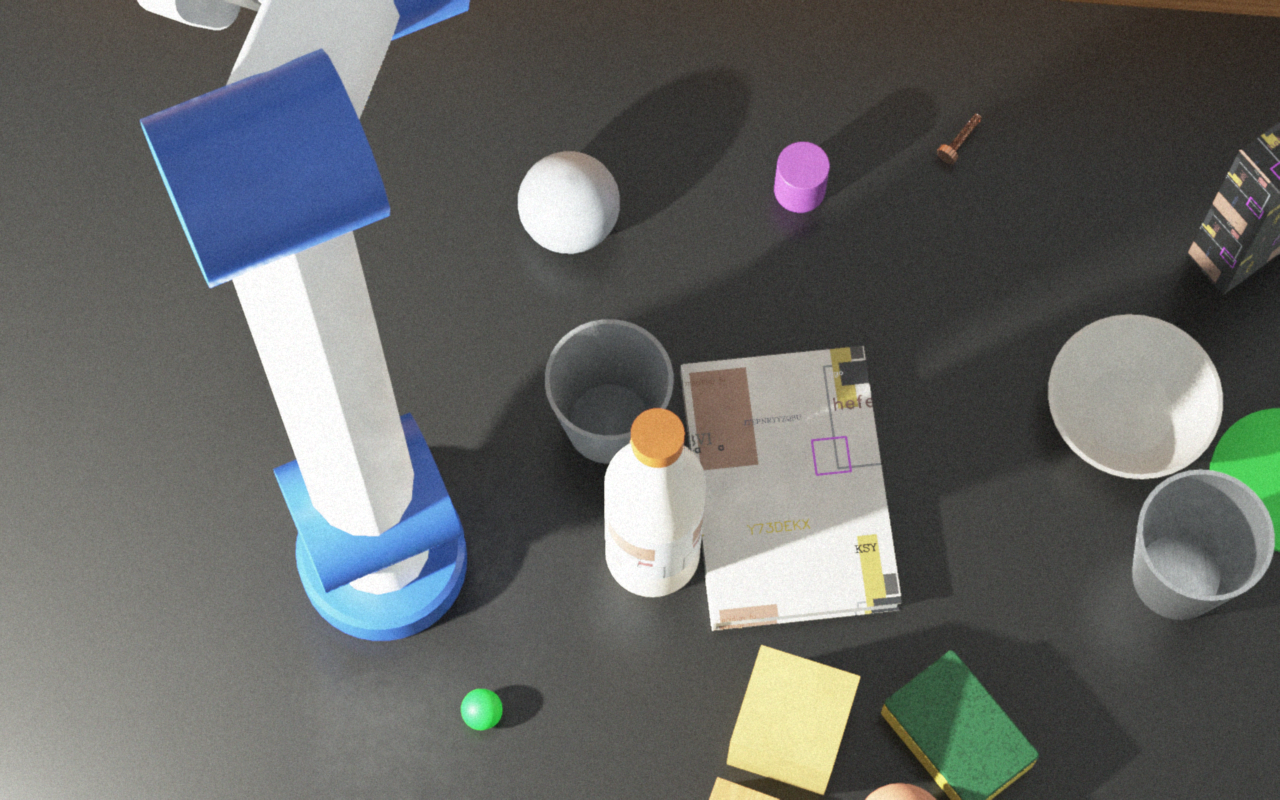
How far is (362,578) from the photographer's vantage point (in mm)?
1683

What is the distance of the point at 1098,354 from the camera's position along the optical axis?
5.878 feet

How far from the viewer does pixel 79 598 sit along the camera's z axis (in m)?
1.744

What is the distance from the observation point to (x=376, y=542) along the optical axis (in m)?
1.605

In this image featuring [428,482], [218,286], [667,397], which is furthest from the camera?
[218,286]

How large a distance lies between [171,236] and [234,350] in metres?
0.093

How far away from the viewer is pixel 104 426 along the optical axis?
1.783 m

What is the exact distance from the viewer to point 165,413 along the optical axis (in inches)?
70.34

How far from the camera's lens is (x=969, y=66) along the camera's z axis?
1.876 m

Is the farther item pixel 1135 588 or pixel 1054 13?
pixel 1054 13

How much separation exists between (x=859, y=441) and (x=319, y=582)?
13.99 inches

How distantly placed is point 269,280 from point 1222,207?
718 mm

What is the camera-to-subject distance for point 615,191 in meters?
1.791

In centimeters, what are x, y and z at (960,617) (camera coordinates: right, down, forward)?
(20.3, 13.8, 174.4)

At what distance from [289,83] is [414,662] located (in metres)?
0.603

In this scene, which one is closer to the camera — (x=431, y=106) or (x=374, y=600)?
(x=374, y=600)

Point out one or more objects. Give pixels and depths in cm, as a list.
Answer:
- bottle [654, 507]: 159.8 cm
- cylinder [801, 177]: 180.4 cm

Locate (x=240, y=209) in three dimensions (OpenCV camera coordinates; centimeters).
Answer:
(-17.4, -8.3, 119.8)
